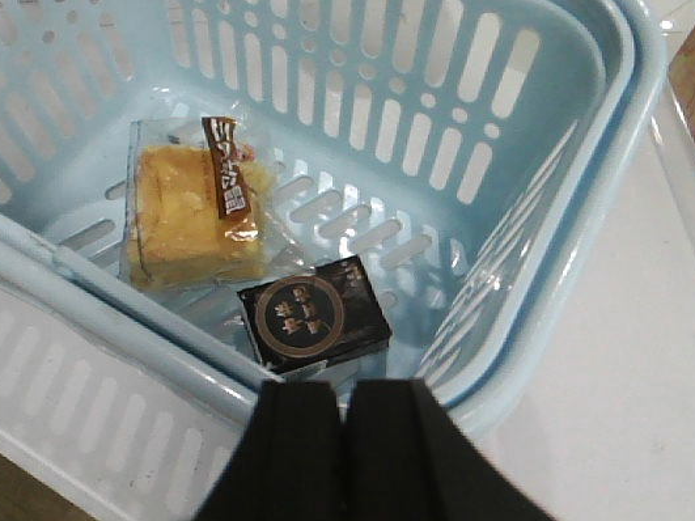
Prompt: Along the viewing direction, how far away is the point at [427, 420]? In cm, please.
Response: 9.6 centimeters

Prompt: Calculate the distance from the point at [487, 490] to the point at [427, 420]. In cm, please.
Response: 1.7 centimeters

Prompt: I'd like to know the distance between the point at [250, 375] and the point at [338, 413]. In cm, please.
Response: 9.0 centimeters

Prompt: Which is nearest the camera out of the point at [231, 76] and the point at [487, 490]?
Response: The point at [487, 490]

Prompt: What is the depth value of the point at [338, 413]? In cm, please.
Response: 10.2 centimeters

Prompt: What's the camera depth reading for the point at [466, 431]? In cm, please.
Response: 17.6 centimeters

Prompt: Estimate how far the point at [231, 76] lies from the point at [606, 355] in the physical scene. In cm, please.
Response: 29.2 centimeters

